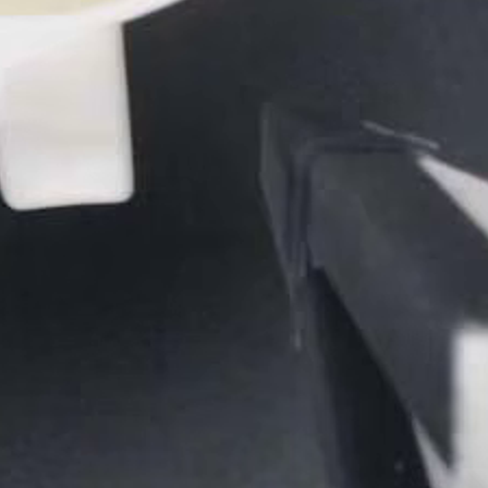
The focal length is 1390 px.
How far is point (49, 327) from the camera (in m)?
0.225
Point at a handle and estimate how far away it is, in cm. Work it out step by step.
Pixel: (59, 88)
Edge pixels: (52, 27), (66, 205)
Span in the image = sqrt((66 - 52)^2 + (205 - 27)^2) = 179 px
Actual span: about 2.0 cm
Distance = focal length * actual span / span in the image = 1390 * 2.0 / 179 = 15.5 cm
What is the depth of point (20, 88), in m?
0.150
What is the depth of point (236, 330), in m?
0.225
